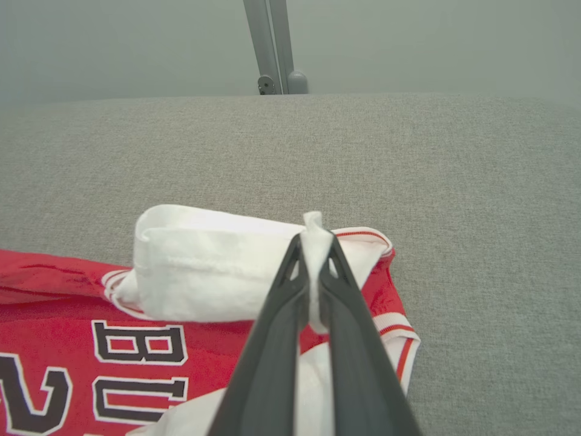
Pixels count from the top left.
The photo places the metal post at <267, 43> at a depth of 579 mm.
Of the spot at <252, 185> and the spot at <507, 341>, the camera is closer to the spot at <507, 341>.
Seen from the camera, the spot at <475, 313> lies at a depth of 188 mm.
